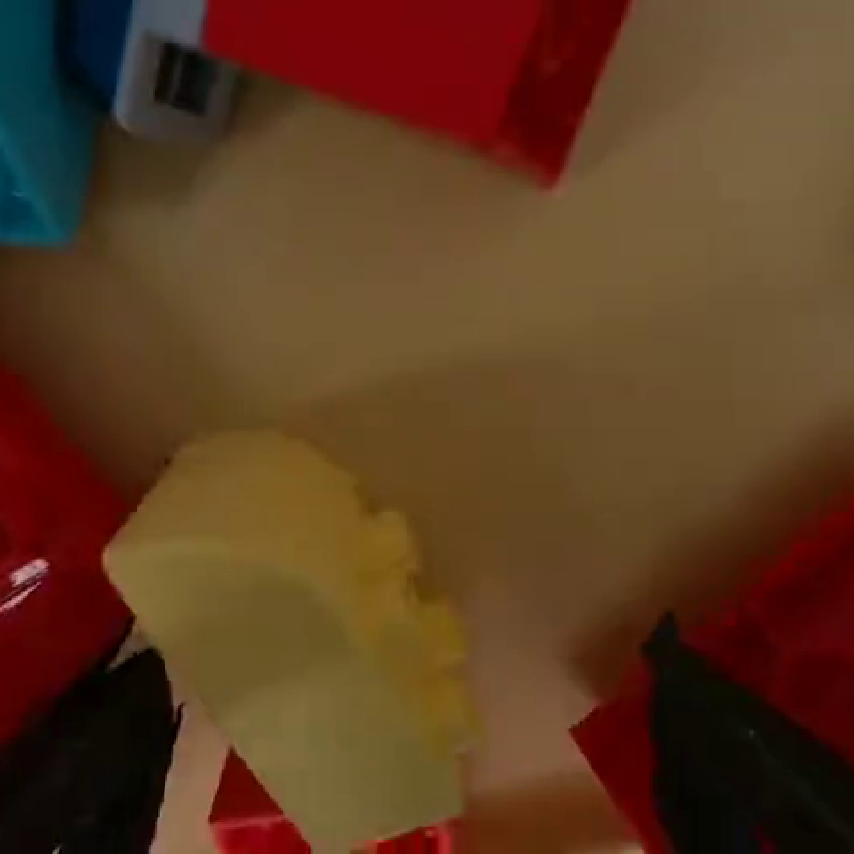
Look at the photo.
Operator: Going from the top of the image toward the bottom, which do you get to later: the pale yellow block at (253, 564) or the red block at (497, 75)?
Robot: the pale yellow block
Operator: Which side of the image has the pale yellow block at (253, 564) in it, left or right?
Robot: left
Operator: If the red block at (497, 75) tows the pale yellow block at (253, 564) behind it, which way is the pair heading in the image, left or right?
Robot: right
